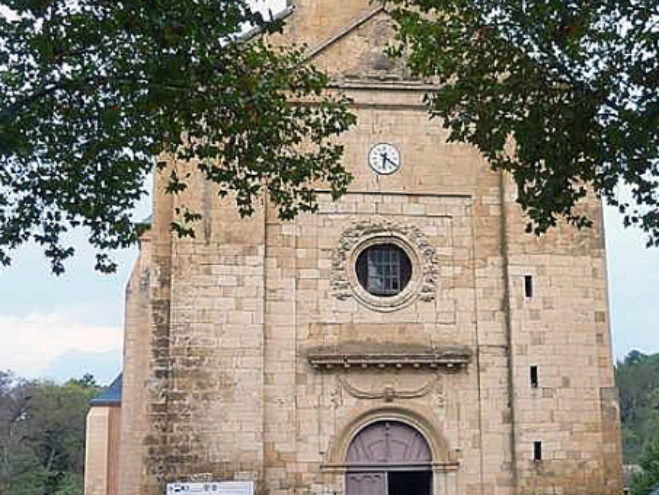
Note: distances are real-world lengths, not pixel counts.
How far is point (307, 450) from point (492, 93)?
9.17m

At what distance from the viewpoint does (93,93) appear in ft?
37.8

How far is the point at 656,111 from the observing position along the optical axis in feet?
31.1

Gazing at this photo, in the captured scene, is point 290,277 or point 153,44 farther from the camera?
point 290,277

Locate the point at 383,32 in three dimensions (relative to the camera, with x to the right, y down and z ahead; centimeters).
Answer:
(103, -413, 2035)

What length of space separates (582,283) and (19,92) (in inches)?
449

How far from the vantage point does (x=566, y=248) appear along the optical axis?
19.6 metres

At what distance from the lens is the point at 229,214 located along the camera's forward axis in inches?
753

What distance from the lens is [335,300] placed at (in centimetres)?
1917

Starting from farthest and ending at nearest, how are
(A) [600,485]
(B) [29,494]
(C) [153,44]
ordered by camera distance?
1. (B) [29,494]
2. (A) [600,485]
3. (C) [153,44]

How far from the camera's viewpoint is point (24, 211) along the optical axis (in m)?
12.5

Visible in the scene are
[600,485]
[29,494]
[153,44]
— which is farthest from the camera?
[29,494]

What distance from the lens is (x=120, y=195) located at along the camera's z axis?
40.6 ft

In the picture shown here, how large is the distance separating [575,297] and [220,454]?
22.9ft

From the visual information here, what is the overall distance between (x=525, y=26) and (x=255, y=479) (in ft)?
32.9

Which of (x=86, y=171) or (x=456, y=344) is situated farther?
(x=456, y=344)

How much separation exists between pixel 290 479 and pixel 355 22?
8537 millimetres

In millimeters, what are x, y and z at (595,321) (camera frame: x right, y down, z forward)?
(4903, 1358, 19405)

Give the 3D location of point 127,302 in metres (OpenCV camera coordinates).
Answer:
(-4.49, 1.21, 24.17)

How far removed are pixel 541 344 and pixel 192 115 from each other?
9750mm

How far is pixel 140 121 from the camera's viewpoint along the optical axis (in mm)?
11708

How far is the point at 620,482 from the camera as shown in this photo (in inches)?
739

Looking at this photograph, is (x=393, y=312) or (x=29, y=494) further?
(x=29, y=494)
